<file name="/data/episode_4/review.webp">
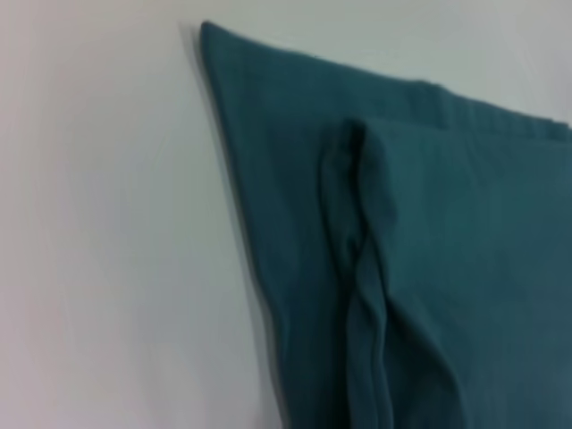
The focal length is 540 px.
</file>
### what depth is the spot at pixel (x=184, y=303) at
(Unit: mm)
~205 millimeters.

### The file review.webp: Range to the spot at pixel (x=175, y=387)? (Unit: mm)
~191 millimeters.

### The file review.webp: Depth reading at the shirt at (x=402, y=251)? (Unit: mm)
~265 millimeters.

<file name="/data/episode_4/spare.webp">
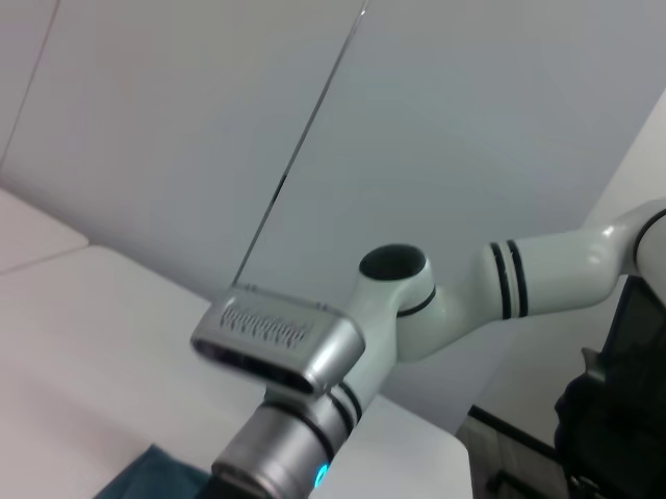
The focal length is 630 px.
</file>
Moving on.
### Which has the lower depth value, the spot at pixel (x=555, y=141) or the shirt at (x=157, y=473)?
The shirt at (x=157, y=473).

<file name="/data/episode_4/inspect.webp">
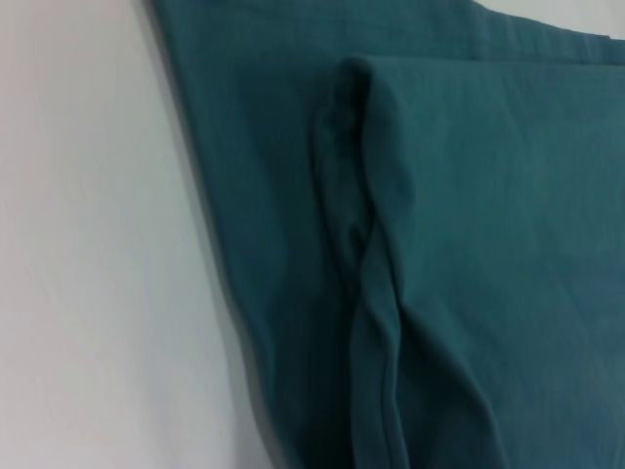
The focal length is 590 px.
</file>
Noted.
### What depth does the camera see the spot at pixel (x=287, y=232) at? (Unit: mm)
~210 millimeters.

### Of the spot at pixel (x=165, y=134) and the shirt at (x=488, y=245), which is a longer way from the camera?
The shirt at (x=488, y=245).

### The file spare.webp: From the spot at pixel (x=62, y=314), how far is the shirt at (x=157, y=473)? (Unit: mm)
~271 millimeters.

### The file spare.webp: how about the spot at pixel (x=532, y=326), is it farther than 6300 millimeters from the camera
No.

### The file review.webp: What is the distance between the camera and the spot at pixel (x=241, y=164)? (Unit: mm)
~243 millimeters.

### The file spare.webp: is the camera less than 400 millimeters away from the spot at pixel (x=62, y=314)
No.

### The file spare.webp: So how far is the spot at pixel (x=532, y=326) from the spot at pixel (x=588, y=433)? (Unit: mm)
~799 millimeters.

